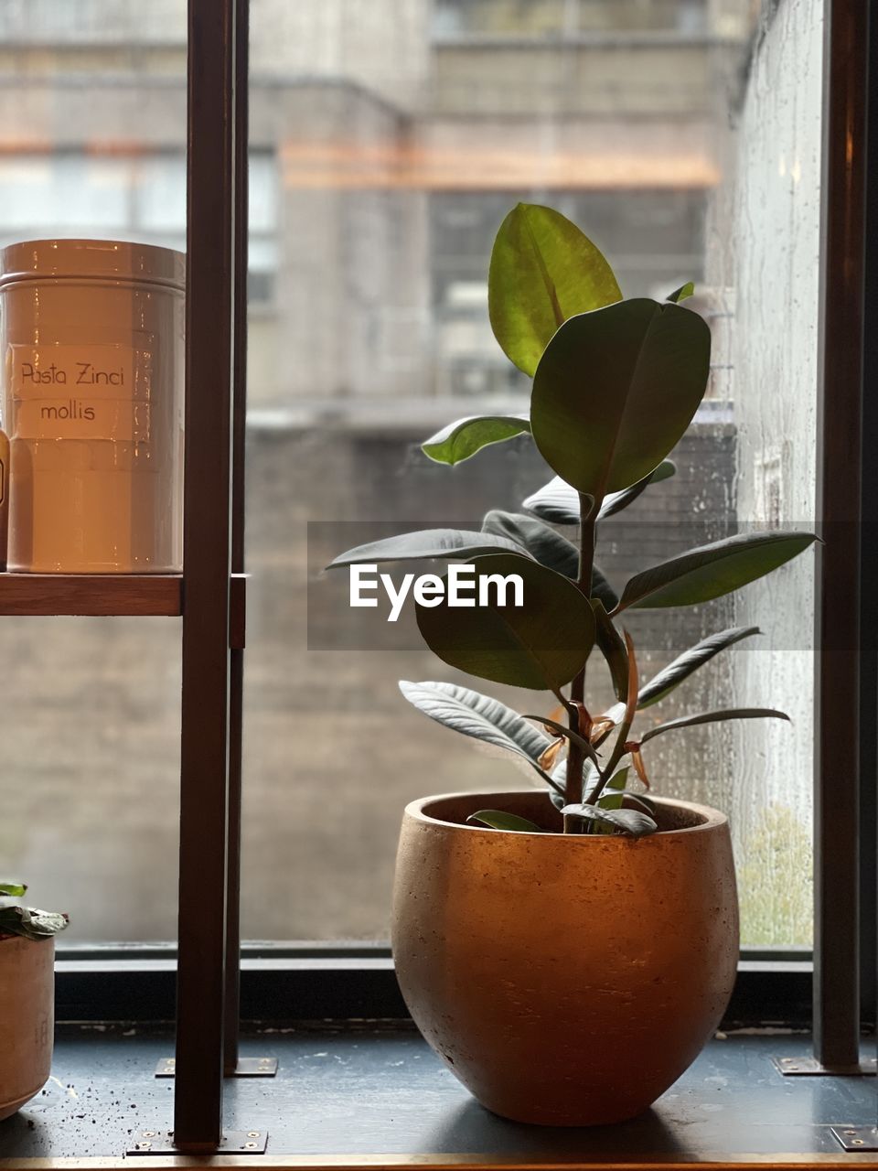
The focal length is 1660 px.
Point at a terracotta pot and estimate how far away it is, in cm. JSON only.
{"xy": [564, 953], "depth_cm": 94.6}
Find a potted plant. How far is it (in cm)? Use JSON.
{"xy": [578, 857], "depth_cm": 95.4}
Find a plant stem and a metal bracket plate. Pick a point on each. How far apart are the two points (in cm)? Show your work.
Plant stem: at (580, 678), depth ≈ 102.8 cm
Metal bracket plate: at (224, 1148), depth ≈ 98.3 cm
Offset in the image plane ≈ 34.9 cm
Depth offset = 102.8 - 98.3 = 4.5 cm
Total distance = √(offset in the image plane² + depth offset²) = √(34.9² + 4.5²) = 35.2 cm
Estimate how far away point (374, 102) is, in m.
1.59
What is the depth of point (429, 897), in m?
0.99
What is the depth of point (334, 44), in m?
1.48
